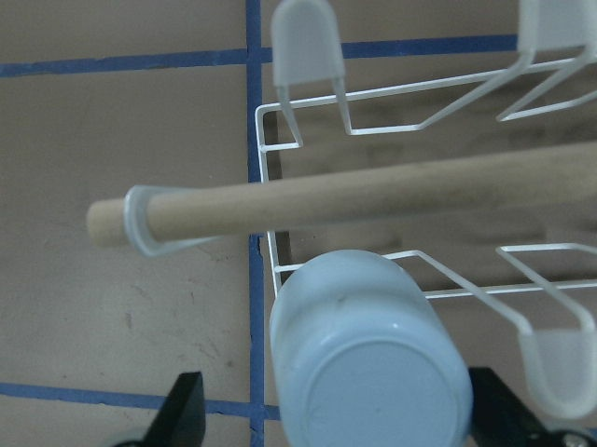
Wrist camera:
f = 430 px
* **depth to the point at (274, 250) (centimetres):** 28.3
* **depth to the point at (243, 171) (centimetres):** 29.0
* **depth to the point at (427, 294) (centimetres):** 27.1
* **depth to the point at (36, 276) (centimetres):** 31.9
* **depth to the point at (525, 413) (centimetres):** 11.3
